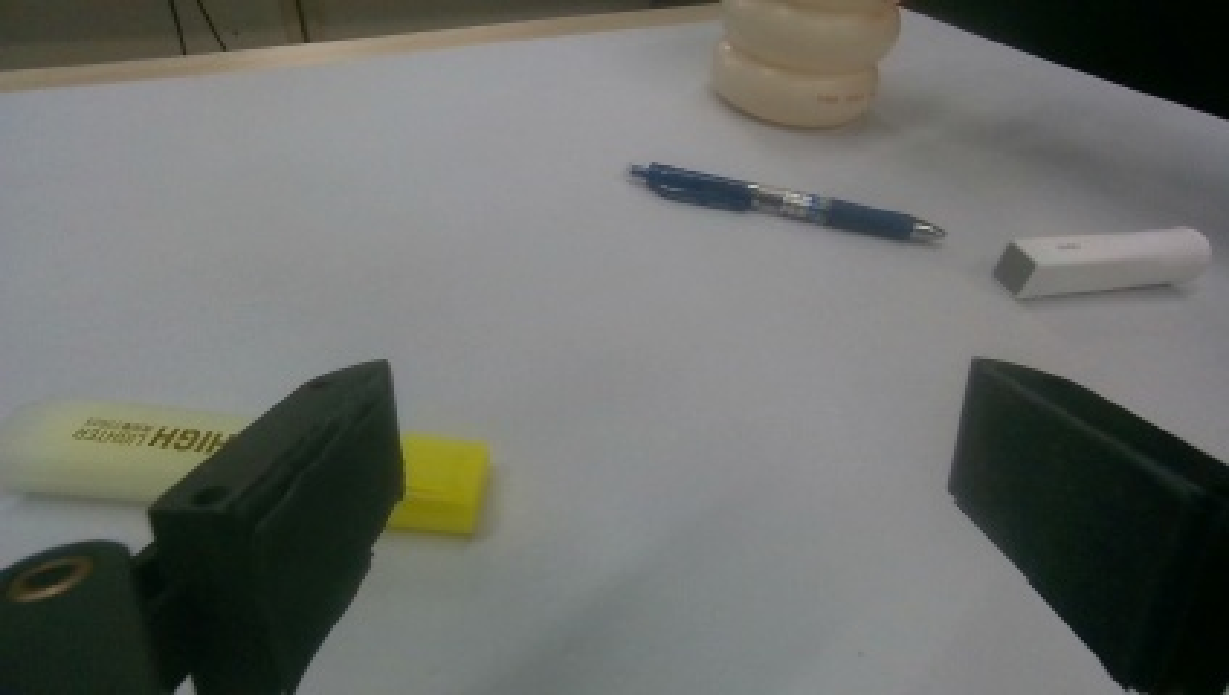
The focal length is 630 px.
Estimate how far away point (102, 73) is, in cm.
38.3
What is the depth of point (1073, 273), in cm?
25.4
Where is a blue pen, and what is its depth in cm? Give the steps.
Pixel: (781, 201)
Edges: (629, 174), (944, 237)
Span in pixels = √((944 - 629)² + (237 - 174)²) = 321 px
Actual span ≈ 14.6 cm
Depth = focal length · actual span / span in pixels = 630 · 14.6 / 321 = 28.7 cm
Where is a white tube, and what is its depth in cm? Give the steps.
Pixel: (1111, 259)
Edges: (1100, 235), (1105, 290)
Span in pixels = √((1105 - 1100)² + (290 - 235)²) = 55 px
Actual span ≈ 2.4 cm
Depth = focal length · actual span / span in pixels = 630 · 2.4 / 55 = 27.5 cm
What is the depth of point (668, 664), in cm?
14.1
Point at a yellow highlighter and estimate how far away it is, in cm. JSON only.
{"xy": [175, 447], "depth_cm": 15.4}
